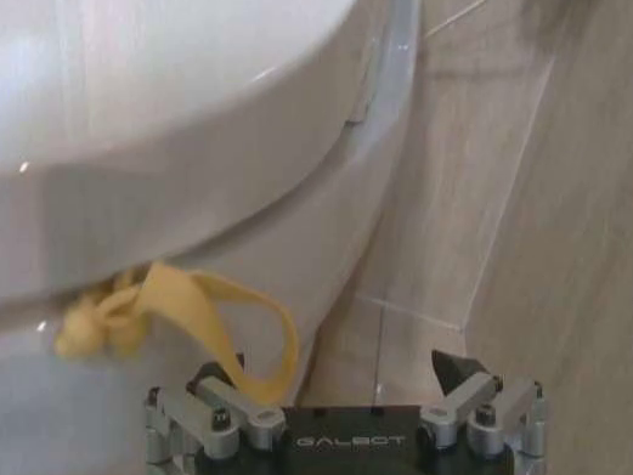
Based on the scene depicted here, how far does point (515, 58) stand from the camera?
0.65 metres

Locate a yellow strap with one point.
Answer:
(193, 312)

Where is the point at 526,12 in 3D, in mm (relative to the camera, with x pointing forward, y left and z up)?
(626, -338, 271)

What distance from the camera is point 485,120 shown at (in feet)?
2.29

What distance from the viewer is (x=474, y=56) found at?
67.0 cm

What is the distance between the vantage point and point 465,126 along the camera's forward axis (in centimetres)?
71.0

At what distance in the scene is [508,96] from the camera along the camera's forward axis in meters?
0.68

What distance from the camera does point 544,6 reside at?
61.6 centimetres

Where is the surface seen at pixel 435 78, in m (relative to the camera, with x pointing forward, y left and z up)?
(0.698, -0.212, 0.212)

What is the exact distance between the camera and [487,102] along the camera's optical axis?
68.6cm

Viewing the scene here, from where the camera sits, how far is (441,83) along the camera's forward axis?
0.70 m
